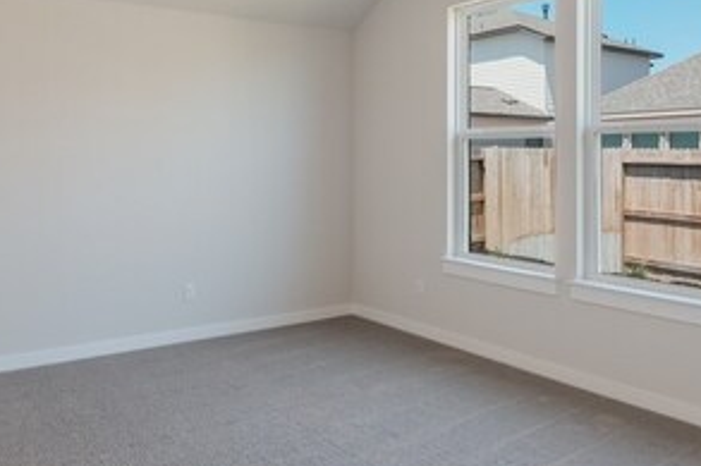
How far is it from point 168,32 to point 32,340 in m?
2.28

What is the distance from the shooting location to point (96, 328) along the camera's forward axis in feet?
15.2

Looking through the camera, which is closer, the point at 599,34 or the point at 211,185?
the point at 599,34

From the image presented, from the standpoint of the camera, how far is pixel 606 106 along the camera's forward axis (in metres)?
4.06

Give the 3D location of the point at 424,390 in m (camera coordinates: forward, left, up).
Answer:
(4.08, -0.41, -0.88)

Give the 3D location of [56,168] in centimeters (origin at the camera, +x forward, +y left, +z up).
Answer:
(438, 193, 43)

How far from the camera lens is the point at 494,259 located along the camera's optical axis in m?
4.84

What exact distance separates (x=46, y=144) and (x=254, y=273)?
1.83m

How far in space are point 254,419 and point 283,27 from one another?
309cm

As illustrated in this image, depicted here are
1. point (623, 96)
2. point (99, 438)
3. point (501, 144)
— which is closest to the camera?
point (99, 438)

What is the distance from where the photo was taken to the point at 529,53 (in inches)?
176

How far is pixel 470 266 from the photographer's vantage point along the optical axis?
15.8ft

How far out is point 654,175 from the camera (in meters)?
3.89

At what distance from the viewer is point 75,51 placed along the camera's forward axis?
4371 mm

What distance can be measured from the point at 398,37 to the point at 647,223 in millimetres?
2363

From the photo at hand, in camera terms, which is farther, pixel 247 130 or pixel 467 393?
pixel 247 130

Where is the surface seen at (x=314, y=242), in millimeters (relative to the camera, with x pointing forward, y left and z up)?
(5687, 311, -61)

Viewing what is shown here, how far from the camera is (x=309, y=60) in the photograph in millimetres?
5498

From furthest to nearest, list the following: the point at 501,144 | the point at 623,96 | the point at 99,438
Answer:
the point at 501,144 → the point at 623,96 → the point at 99,438

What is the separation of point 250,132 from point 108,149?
1.12 m

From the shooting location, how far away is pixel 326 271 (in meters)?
5.79

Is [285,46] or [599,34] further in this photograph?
[285,46]

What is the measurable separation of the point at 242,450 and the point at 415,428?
863 mm
